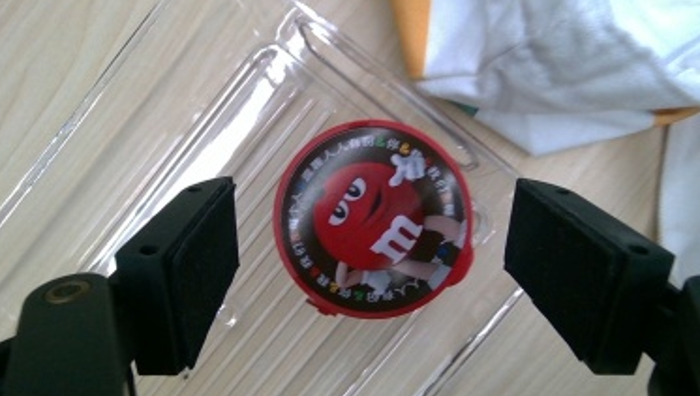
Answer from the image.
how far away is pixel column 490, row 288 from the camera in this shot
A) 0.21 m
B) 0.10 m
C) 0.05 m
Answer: A)
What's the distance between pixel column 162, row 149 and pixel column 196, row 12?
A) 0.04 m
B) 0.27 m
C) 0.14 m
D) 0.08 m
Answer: D)
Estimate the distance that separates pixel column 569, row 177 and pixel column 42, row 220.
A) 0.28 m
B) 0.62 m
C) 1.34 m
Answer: A)
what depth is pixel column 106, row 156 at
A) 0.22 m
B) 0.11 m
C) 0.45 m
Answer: A)
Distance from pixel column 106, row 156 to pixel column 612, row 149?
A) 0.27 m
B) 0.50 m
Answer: A)
